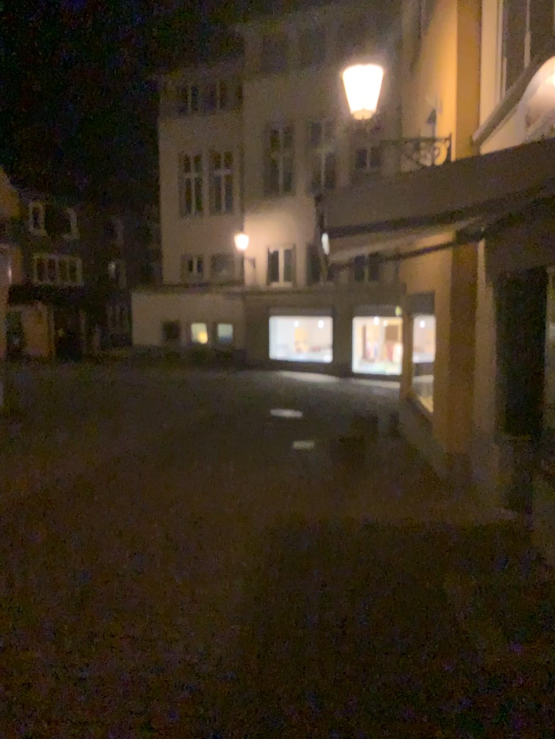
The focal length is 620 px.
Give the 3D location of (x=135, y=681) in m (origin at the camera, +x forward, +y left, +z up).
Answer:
(2.81, 0.63, -1.44)

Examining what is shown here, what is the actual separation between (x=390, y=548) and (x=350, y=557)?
1.14 ft

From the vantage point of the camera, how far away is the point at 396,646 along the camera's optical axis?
3186 millimetres

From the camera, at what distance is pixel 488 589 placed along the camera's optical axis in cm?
386

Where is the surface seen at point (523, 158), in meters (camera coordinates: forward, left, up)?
(2.96, -1.17, 0.96)

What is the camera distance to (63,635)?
3.15 m

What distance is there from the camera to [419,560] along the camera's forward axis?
173 inches

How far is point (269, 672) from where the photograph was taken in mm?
2959

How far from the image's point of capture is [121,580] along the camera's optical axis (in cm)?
385

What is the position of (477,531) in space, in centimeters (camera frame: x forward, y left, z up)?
(490, -158, -134)

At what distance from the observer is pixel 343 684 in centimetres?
285

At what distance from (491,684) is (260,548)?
2.12 meters

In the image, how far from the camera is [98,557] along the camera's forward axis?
419 cm

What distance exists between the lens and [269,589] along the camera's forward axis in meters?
3.91

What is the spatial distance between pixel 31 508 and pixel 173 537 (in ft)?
3.94
